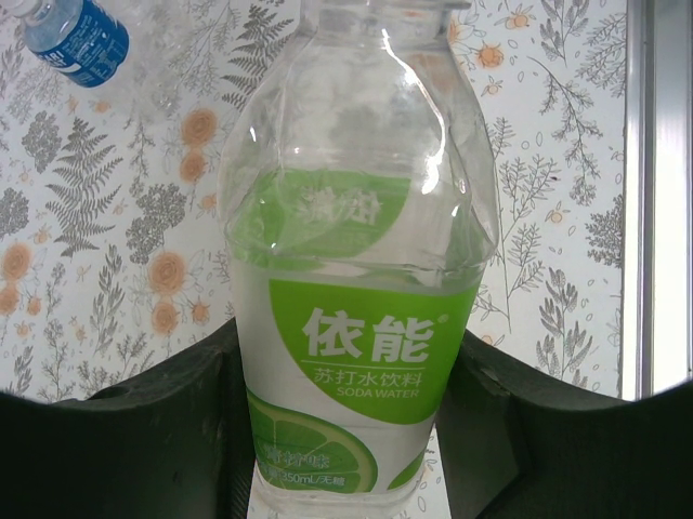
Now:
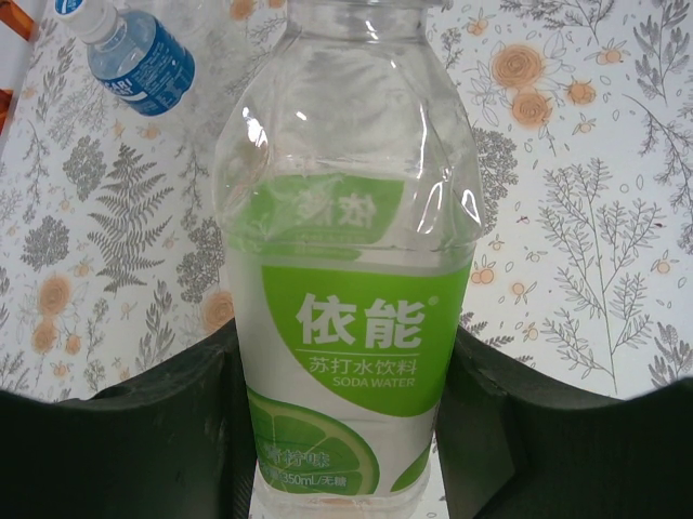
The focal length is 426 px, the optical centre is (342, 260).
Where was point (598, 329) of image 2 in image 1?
[497, 275]
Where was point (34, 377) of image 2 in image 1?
[0, 337]
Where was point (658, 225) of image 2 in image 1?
[554, 178]
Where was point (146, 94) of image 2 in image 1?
[80, 66]
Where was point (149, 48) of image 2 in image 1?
[77, 20]
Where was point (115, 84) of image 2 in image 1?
[48, 56]
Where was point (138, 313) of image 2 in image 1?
[91, 275]
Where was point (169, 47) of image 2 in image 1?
[98, 19]
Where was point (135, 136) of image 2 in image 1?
[88, 110]
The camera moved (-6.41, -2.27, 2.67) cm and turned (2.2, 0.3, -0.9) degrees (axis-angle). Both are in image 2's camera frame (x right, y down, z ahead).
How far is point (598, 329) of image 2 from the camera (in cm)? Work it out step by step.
In image 1: (497, 275)
Lens distortion: small
Corrected for the turn = (497, 275) rotated by (-2.2, -0.3, 0.9) degrees = (494, 294)
Disparity in x = 494 − 598 = -104 px
Pixels from centre = 494 − 342 = 152 px
Depth = (focal length × move right − pixels from centre × move ahead) ÷ disparity = (426 × (-6.41) − 152 × 2.67) ÷ (-104) = (-2730.66 − 405.84) ÷ (-104) = -3136.5 ÷ (-104) = 30.2 cm
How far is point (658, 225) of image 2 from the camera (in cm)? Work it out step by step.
In image 1: (554, 178)
Lens distortion: small
Corrected for the turn = (554, 178) rotated by (-2.2, -0.3, 0.9) degrees = (551, 198)
Disparity in x = 551 − 658 = -107 px
Pixels from centre = 551 − 342 = 209 px
Depth = (focal length × move right − pixels from centre × move ahead) ÷ disparity = (426 × (-6.41) − 209 × 2.67) ÷ (-107) = (-2730.66 − 558.03) ÷ (-107) = -3288.69 ÷ (-107) = 30.7 cm
